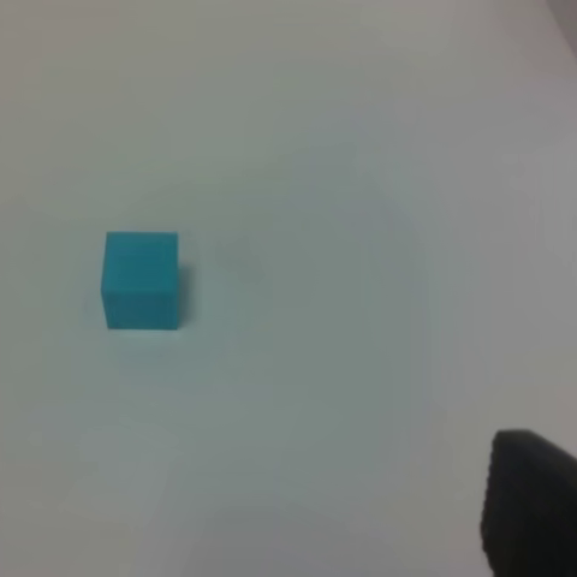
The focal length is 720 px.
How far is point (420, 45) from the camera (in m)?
0.552
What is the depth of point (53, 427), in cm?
35.4
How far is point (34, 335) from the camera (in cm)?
38.8
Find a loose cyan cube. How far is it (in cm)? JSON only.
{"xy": [142, 280], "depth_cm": 35.8}
